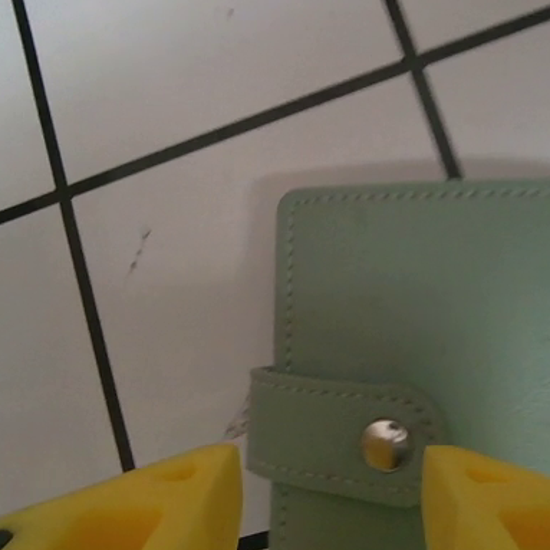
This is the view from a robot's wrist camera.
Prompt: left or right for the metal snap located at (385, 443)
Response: Right for the metal snap located at (385, 443).

